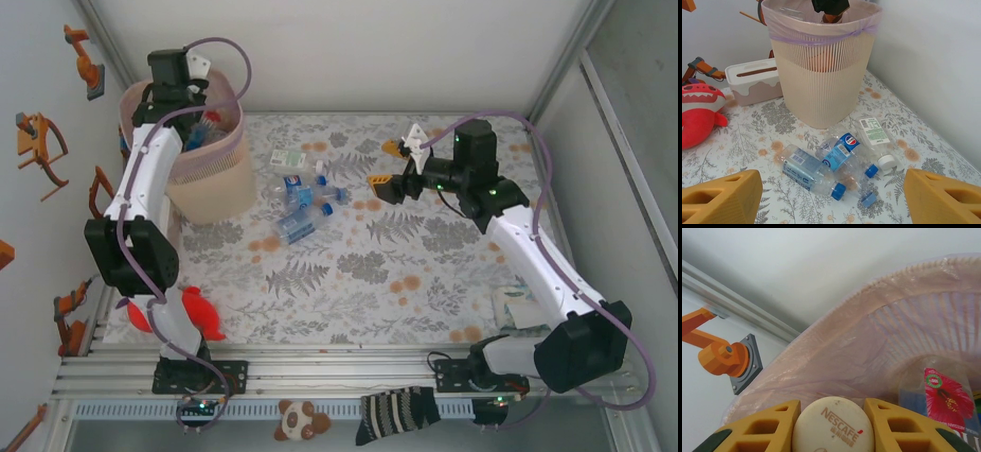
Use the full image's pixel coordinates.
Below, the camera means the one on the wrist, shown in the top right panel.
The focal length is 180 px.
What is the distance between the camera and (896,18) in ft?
2.216

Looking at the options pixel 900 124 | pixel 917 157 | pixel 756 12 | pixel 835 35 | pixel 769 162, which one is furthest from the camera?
pixel 756 12

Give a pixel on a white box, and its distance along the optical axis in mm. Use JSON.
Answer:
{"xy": [752, 81], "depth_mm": 548}

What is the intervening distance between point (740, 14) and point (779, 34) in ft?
1.110

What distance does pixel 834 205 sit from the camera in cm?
38.7

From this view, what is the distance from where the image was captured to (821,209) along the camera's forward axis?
0.378 meters

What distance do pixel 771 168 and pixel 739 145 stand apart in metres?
0.120

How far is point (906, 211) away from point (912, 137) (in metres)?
0.221

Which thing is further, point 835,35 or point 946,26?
point 946,26

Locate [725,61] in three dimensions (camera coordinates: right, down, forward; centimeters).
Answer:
(-39.6, -18.6, 67.7)

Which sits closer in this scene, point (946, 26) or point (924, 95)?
point (946, 26)

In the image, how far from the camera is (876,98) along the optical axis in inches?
26.54

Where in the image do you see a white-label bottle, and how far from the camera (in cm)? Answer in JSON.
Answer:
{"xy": [873, 133], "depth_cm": 49.0}

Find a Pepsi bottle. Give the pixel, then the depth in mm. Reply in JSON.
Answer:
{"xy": [841, 149], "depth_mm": 401}

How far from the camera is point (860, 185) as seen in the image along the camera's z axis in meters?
0.420

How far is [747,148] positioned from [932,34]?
0.630 m

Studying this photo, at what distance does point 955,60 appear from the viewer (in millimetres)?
514

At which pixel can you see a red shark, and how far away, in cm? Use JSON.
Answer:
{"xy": [698, 112], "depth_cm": 46.6}

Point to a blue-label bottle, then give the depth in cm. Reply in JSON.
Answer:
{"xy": [804, 168], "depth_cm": 38.5}

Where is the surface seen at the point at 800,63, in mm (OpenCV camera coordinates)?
(-69, -105, 398)

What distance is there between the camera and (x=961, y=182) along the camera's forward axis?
0.247 feet

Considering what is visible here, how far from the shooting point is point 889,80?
78.8 cm
